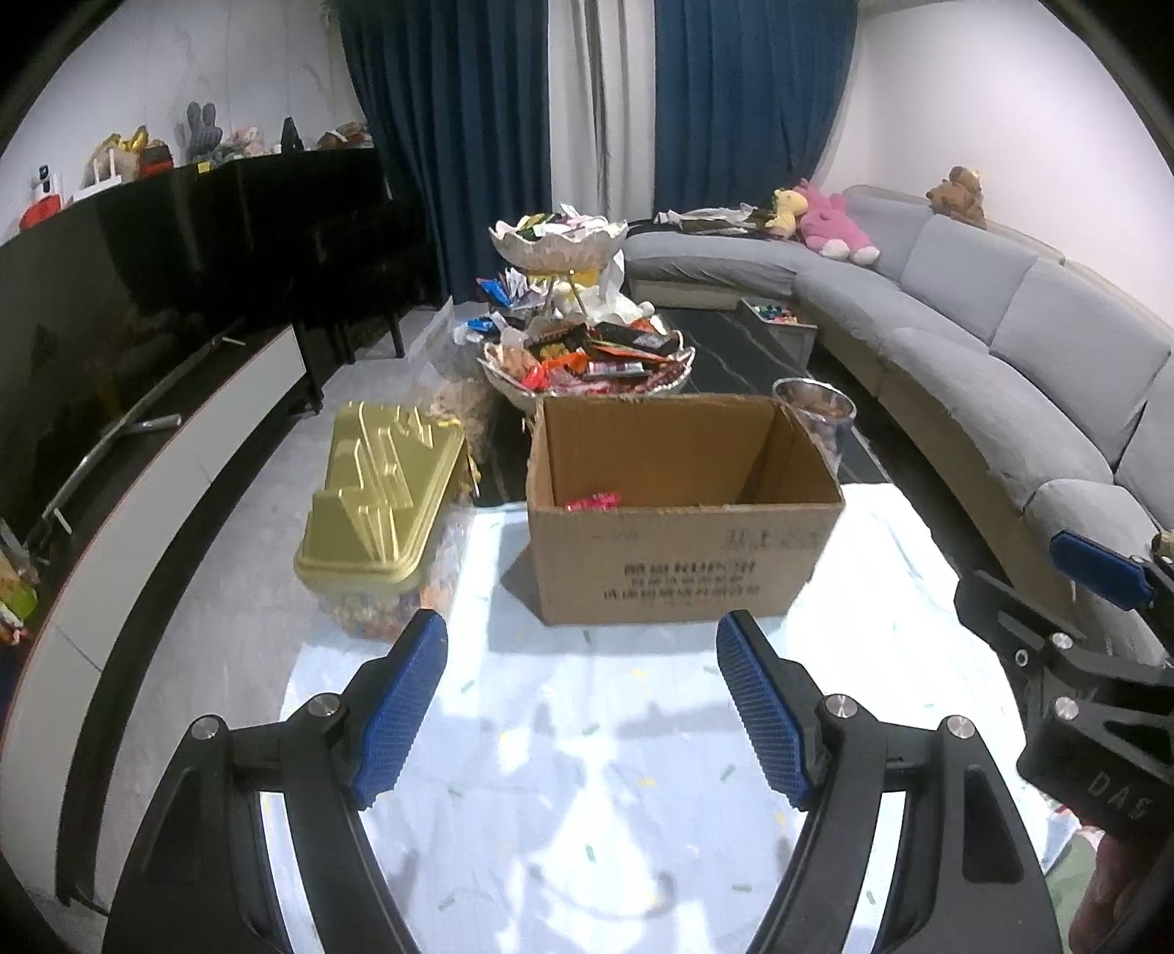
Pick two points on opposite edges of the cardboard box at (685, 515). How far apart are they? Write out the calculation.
Actual span ≈ 20.1 cm
Opposite edges: (683, 396), (687, 620)
Span in the image = √((687 − 683)² + (620 − 396)²) = 224 px
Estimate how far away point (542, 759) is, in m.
0.304
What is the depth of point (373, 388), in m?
1.683
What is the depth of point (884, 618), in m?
0.375
